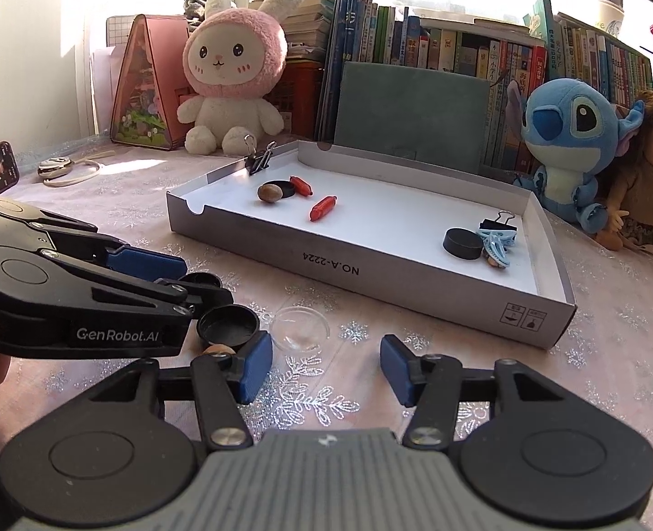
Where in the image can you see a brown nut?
(219, 349)

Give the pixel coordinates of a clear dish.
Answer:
(301,329)

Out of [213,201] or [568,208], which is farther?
[568,208]

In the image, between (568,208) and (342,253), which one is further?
(568,208)

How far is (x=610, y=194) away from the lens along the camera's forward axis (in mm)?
326

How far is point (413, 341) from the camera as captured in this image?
0.592 ft

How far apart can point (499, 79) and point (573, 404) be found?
1.740 feet

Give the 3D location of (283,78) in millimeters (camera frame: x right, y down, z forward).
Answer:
(-73, -317, 512)

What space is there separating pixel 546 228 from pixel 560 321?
129 millimetres

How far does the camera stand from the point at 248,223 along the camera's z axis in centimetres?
22.1

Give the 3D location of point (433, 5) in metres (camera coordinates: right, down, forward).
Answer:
(0.232, -0.563, 0.551)

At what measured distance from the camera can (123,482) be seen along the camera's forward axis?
0.129 ft

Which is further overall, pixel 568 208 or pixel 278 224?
pixel 568 208

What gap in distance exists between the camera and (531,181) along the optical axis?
0.395 metres

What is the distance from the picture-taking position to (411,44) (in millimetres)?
451

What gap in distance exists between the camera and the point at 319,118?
0.547 meters

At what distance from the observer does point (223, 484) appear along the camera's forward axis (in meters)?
0.044

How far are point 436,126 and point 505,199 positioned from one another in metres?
0.151

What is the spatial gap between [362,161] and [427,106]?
0.137 m
